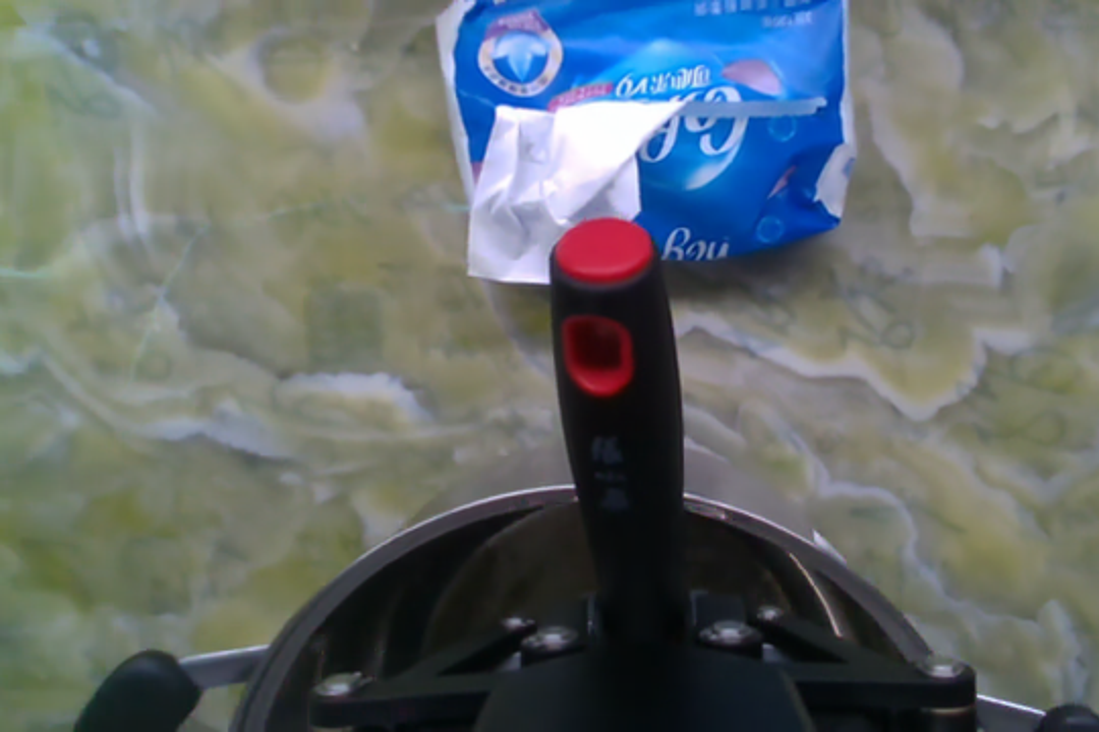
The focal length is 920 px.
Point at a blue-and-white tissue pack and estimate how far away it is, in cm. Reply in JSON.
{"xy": [648, 110], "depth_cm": 32.4}
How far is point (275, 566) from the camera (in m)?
0.40
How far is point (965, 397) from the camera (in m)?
0.39
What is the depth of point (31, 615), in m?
0.40
